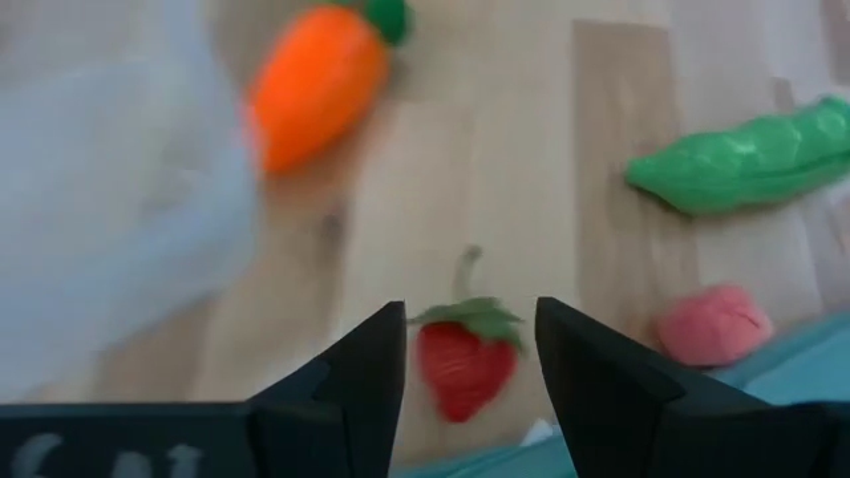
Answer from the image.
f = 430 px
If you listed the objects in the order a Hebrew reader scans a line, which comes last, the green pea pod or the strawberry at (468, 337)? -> the strawberry
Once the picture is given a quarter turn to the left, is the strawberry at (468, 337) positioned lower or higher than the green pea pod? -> lower
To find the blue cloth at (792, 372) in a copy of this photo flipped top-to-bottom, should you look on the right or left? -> right
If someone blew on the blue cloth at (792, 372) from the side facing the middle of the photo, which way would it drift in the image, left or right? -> right
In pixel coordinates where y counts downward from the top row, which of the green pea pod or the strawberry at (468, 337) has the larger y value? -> the strawberry
